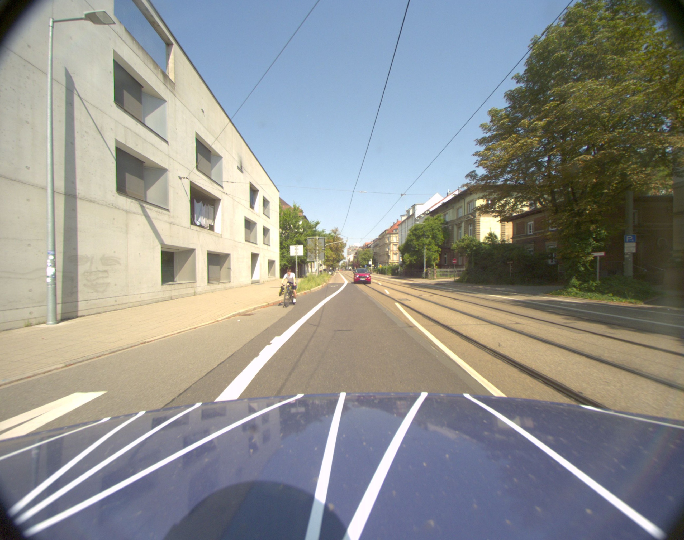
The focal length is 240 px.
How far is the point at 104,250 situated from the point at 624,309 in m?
19.5

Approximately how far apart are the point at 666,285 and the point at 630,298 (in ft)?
24.0

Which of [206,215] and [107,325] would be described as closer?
[107,325]

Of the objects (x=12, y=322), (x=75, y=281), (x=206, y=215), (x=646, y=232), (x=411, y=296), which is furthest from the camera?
(x=646, y=232)

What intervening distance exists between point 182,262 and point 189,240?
125 centimetres

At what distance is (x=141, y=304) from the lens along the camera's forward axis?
32.9 ft

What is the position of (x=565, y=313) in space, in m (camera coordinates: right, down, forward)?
(7.72, 1.42, 8.34)

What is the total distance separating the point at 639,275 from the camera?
1920 cm

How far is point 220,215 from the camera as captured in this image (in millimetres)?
16778

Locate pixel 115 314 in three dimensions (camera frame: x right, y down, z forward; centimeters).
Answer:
(-828, 153, 874)

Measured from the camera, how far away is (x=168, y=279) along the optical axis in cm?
1251

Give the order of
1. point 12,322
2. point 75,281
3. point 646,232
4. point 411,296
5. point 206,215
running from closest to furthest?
point 12,322
point 75,281
point 411,296
point 206,215
point 646,232

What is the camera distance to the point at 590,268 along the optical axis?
13.3m

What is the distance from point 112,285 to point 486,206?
19639 millimetres

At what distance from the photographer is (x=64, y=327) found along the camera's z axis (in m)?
6.95

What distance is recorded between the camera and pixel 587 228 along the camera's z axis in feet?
42.4

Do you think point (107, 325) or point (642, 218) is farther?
point (642, 218)

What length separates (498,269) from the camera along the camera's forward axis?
22.7 meters

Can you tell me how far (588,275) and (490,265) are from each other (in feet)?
33.3

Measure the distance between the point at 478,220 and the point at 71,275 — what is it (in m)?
38.6

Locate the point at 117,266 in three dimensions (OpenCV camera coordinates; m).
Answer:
(-8.42, -0.24, 8.95)

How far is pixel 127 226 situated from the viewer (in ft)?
30.9
